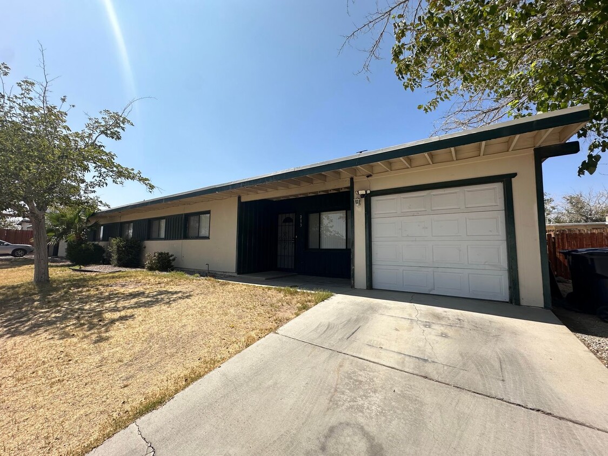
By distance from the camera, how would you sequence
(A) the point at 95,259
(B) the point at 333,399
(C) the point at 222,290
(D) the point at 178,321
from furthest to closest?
(A) the point at 95,259 → (C) the point at 222,290 → (D) the point at 178,321 → (B) the point at 333,399

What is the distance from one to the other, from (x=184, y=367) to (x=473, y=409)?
2.71 metres

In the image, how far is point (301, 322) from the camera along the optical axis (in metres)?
3.82

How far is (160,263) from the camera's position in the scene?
1003 centimetres

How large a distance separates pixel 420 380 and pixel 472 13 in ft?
16.7

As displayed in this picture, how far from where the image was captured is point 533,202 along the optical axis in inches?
174

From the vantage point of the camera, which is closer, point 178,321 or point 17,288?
point 178,321

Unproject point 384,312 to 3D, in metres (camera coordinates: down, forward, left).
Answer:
(1.40, 4.16, -1.34)

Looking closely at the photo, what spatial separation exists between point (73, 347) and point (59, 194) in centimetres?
621

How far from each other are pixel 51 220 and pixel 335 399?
16.9 metres

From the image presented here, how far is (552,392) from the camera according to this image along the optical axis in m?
2.10

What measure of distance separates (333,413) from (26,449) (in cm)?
213

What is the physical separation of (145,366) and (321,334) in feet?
6.78

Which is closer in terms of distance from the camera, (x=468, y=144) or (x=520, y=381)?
(x=520, y=381)

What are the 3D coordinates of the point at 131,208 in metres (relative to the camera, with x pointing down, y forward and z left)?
(-0.92, 11.66, 8.07)

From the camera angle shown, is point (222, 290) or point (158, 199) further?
point (158, 199)

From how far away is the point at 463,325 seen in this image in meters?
3.54

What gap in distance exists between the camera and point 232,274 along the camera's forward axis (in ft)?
28.7

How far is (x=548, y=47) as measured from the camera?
442 cm

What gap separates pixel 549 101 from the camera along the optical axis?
16.2ft

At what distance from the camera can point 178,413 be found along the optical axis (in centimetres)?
200

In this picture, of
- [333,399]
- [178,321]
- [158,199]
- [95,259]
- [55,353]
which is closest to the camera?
[333,399]

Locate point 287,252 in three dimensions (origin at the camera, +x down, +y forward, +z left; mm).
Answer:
(943, 9805, 657)
